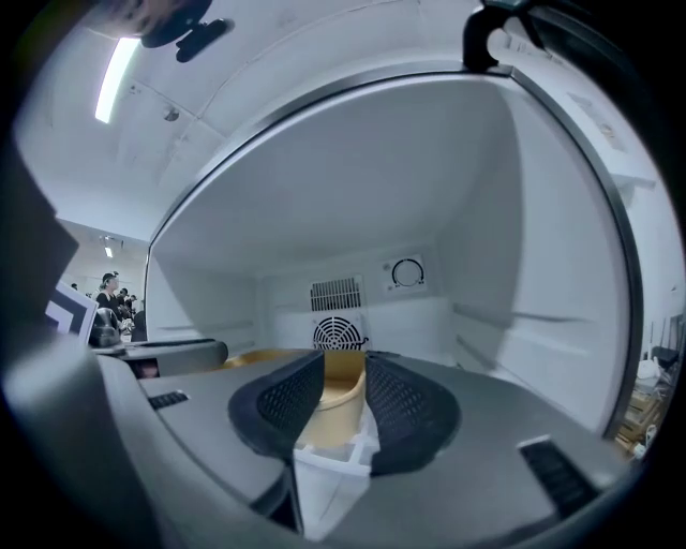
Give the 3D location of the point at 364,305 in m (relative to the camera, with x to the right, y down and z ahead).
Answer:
(0.032, 0.050, 0.245)

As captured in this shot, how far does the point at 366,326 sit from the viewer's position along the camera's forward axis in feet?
0.78

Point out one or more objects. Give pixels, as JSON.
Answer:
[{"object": "white clip", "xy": [334, 456]}]

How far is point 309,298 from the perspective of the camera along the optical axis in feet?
0.92

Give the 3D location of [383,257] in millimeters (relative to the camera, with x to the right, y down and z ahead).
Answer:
(60, -23, 244)

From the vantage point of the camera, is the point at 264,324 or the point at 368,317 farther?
the point at 264,324

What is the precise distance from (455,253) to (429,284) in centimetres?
6.7

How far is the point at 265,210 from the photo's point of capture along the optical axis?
0.12 metres

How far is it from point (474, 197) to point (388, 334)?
19.7 centimetres

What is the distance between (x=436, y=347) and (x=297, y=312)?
0.23 metres

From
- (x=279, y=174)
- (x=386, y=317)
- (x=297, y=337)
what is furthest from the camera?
(x=297, y=337)

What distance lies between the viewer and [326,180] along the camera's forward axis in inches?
3.95

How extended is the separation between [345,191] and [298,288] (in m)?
0.22

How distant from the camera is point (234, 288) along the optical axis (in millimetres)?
266

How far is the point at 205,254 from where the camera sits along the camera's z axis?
0.17m

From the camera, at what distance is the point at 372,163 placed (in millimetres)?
88

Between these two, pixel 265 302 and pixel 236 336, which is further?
pixel 265 302

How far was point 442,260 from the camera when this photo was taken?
0.674ft
